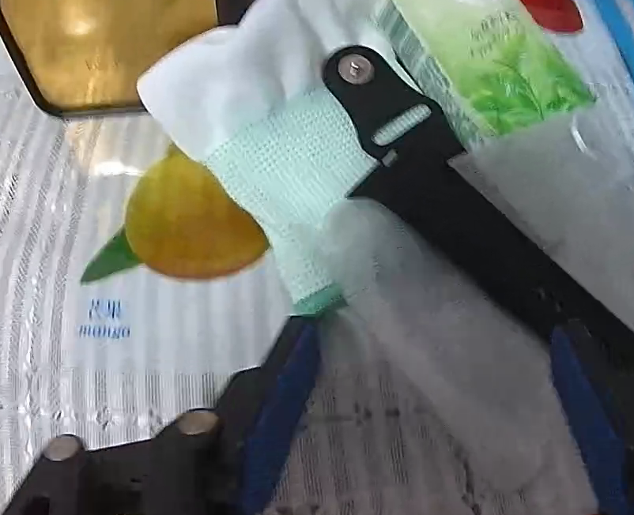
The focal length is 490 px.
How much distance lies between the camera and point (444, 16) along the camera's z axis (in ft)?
0.455

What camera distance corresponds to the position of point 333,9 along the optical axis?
5.75 inches

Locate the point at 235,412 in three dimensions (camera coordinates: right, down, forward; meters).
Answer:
(-0.016, 0.028, 0.085)

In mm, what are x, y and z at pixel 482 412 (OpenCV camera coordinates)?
(42, 43, 121)

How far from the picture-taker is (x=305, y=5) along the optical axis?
0.138 m

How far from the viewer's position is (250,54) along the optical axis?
4.93 inches

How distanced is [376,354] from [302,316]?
0.026 metres

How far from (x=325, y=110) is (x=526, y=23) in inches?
3.30

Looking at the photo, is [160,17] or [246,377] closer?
[246,377]

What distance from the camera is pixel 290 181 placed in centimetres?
13.5

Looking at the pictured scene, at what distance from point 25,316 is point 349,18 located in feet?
0.470

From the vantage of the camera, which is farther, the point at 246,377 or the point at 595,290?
the point at 595,290

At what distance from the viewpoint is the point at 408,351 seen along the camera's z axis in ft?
0.421

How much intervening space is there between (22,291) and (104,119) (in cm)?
6.8

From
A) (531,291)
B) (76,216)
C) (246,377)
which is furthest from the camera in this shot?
(76,216)

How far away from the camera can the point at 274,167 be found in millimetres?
136

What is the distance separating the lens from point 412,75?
0.148 metres
